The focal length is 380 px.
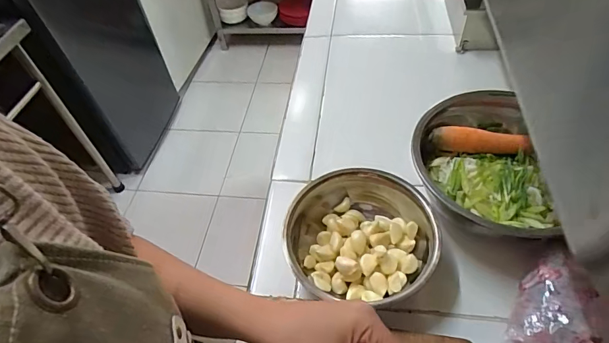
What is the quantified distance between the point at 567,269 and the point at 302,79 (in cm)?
124.8

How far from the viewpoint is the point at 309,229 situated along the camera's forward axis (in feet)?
1.800

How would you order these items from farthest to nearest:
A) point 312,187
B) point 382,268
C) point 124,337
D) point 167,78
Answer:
1. point 167,78
2. point 312,187
3. point 382,268
4. point 124,337

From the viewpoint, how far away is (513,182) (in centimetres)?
46.4

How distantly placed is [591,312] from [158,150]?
216.0 cm

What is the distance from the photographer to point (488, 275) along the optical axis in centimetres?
47.4

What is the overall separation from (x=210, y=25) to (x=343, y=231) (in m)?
2.276

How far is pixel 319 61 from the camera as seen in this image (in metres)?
1.413

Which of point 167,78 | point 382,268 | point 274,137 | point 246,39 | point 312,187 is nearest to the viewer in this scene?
point 382,268

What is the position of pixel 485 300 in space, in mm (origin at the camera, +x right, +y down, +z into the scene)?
(217, 155, 455)

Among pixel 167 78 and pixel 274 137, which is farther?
pixel 167 78

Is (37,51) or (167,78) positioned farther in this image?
(167,78)

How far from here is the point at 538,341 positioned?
37.0 centimetres

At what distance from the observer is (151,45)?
6.878 ft

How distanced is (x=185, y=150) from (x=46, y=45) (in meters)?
0.978

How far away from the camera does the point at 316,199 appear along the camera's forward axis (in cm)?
53.4

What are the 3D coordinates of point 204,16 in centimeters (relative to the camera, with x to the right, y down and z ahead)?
(-63.2, -97.8, 239.7)

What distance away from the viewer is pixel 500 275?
468 mm

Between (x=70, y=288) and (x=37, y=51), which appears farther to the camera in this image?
(x=37, y=51)

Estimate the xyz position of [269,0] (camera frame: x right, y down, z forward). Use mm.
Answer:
(-215, -1060, 2358)

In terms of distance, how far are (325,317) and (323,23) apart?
127.5 cm

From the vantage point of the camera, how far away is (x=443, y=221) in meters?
0.492

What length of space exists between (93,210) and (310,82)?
125.9 cm
